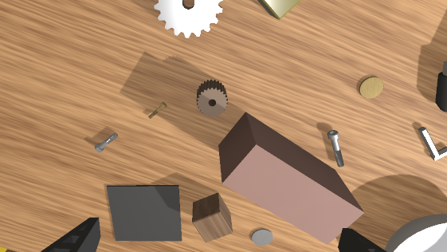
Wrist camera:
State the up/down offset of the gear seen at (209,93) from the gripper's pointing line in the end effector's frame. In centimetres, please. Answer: 1.0 centimetres up
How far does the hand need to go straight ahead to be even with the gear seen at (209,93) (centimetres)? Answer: 14.0 centimetres
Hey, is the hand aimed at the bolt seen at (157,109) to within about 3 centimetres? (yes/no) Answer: no
